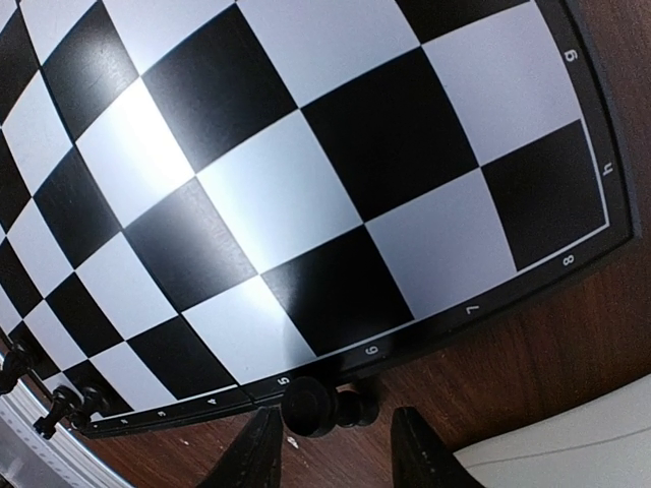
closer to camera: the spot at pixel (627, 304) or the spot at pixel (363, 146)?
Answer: the spot at pixel (363, 146)
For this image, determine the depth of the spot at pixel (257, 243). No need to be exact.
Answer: around 0.09 meters
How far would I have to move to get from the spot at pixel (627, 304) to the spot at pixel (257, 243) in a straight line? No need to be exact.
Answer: around 0.14 meters
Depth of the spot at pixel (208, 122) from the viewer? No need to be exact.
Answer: around 0.08 meters
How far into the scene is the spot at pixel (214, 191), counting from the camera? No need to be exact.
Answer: around 0.08 meters
